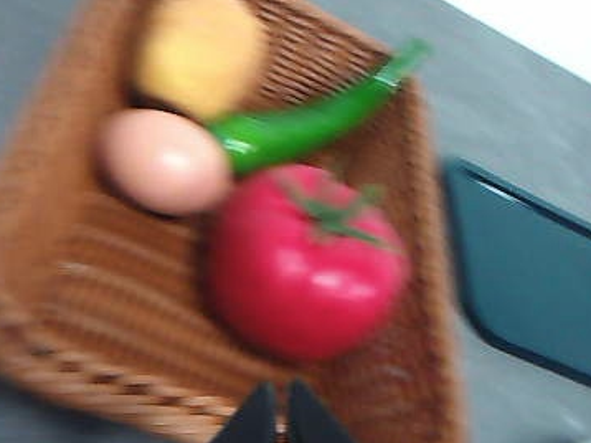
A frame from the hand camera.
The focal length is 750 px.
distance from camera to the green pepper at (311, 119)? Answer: Depth: 16 inches.
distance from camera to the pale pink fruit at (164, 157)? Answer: Depth: 13 inches.
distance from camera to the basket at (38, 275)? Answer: Depth: 11 inches.
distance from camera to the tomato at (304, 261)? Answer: Depth: 11 inches.
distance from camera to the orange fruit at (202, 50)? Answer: Depth: 14 inches.
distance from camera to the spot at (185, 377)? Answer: Depth: 12 inches.
